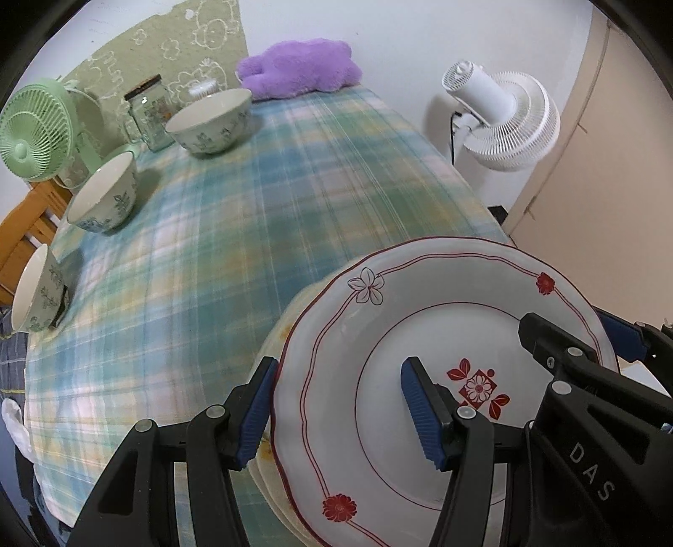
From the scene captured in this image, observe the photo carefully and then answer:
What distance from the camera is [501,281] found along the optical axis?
12.3 cm

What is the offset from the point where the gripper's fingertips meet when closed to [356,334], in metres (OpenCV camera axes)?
(0.009, -0.015, -0.008)

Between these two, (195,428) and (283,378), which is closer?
(195,428)

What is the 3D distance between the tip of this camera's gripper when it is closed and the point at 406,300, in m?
0.047

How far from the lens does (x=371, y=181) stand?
0.821 feet

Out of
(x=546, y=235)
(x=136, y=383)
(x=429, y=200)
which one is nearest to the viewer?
(x=136, y=383)

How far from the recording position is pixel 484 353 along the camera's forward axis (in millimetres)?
118

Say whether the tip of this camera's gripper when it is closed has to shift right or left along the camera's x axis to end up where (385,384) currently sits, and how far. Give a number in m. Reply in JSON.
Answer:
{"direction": "right", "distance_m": 0.023}

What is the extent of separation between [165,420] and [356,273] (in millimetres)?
185

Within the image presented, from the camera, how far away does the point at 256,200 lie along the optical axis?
24.4 cm

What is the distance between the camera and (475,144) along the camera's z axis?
0.468m

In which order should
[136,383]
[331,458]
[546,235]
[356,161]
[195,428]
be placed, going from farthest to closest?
[546,235] → [356,161] → [136,383] → [331,458] → [195,428]

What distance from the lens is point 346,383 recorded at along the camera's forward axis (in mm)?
114

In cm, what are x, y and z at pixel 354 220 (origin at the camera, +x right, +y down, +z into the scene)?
(1.4, -6.6, 22.7)

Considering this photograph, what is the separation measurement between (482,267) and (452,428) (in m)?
0.092

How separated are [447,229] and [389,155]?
12.3 centimetres

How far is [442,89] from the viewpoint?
0.485 meters

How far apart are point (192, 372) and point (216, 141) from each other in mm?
265

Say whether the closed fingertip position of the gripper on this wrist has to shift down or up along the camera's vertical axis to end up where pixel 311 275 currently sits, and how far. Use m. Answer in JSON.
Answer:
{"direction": "up", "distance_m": 0.049}

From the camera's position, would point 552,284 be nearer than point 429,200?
Yes

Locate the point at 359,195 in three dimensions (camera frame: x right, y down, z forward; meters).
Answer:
(0.020, -0.097, 0.241)

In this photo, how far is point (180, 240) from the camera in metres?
0.227

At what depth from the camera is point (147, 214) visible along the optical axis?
0.820 feet

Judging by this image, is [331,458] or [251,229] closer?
[331,458]

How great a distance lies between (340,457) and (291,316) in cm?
8.2

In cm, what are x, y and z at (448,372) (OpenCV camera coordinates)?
(5.5, 4.0, 11.8)

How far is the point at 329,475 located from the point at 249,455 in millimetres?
34
